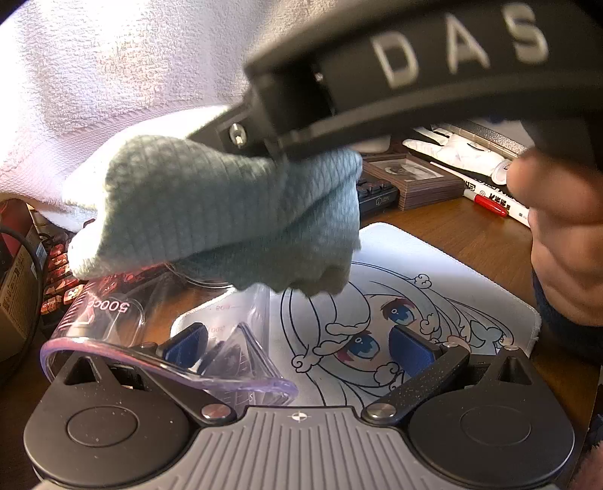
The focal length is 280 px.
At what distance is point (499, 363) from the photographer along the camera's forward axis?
0.069 meters

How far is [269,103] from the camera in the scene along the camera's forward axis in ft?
0.204

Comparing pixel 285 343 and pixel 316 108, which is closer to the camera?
pixel 316 108

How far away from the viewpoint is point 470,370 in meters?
0.077

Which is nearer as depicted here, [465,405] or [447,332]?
[465,405]

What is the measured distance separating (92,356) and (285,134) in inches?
3.45

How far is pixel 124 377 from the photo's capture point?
0.069m

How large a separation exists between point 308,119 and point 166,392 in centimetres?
8.0

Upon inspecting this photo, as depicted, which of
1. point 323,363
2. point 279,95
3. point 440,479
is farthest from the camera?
point 323,363

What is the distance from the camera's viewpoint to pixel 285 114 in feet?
0.209

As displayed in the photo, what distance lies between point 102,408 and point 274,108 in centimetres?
8.6

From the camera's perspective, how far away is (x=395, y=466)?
0.129ft

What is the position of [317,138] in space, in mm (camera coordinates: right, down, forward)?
(3, -28, 64)

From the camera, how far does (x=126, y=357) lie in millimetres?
70

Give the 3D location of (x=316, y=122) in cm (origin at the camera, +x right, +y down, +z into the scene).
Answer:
(0.3, -3.3, 6.4)

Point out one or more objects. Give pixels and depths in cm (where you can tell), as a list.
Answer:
- red marker [490,204]
- grey-green waffle cloth [226,211]
- clear plastic measuring container [113,321]
- cartoon drawing [403,312]: 16.7 cm

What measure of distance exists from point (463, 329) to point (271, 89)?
0.169 meters

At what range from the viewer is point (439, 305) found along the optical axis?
6.73 inches
